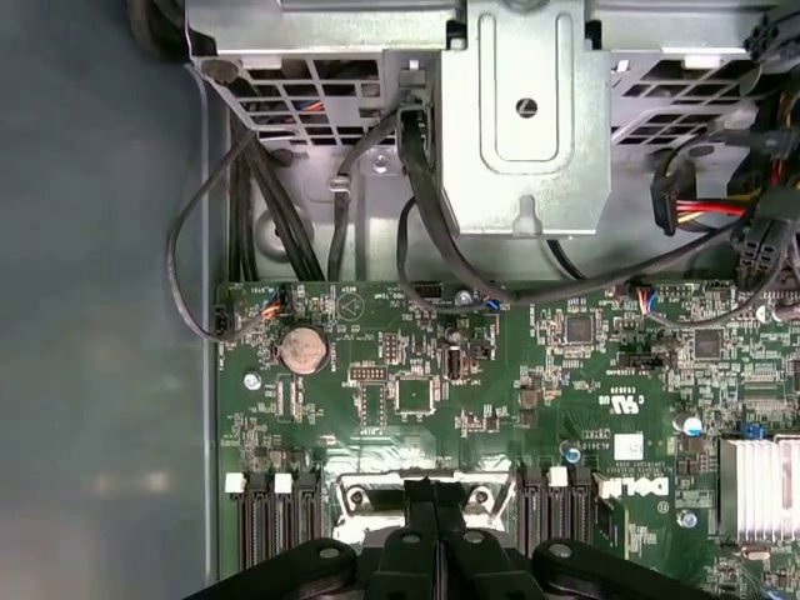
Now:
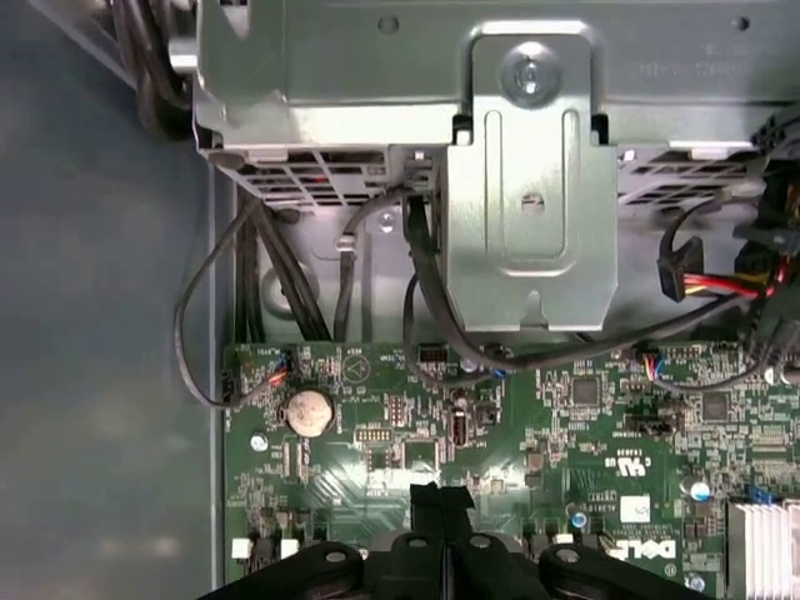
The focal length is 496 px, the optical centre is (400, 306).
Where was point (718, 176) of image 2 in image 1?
[711, 101]
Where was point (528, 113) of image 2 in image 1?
[522, 17]
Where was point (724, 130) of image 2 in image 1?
[717, 37]
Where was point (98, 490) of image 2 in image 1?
[89, 393]
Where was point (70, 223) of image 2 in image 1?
[61, 116]
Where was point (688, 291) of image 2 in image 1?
[680, 220]
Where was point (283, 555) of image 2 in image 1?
[277, 489]
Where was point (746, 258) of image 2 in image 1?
[739, 179]
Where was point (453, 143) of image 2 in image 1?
[446, 48]
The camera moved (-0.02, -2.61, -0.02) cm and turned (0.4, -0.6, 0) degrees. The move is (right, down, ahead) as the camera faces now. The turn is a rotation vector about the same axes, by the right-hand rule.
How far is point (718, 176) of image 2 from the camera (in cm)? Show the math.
Match in image 1: (711, 101)
Lens distortion: small
Corrected for the turn = (711, 101) rotated by (-0.4, 0.6, 0) degrees = (717, 104)
Disparity in y = 104 - 176 = -72 px
Pixels from centre = 104 - 306 = -202 px
Depth = (focal length * move down - pixels from centre * move ahead) / disparity = (496 * (-2.61) - (-202) * (-0.02)) / (-72) = (-1294.56 - 4.04) / (-72) = -1298.6 / (-72) = 18.0 cm
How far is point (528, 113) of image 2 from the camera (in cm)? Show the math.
Match in image 1: (522, 17)
Lens distortion: small
Corrected for the turn = (522, 17) rotated by (-0.4, 0.6, 0) degrees = (527, 21)
Disparity in y = 21 - 113 = -92 px
Pixels from centre = 21 - 306 = -285 px
Depth = (focal length * move down - pixels from centre * move ahead) / disparity = (496 * (-2.61) - (-285) * (-0.02)) / (-92) = (-1294.56 - 5.7) / (-92) = -1300.26 / (-92) = 14.1 cm
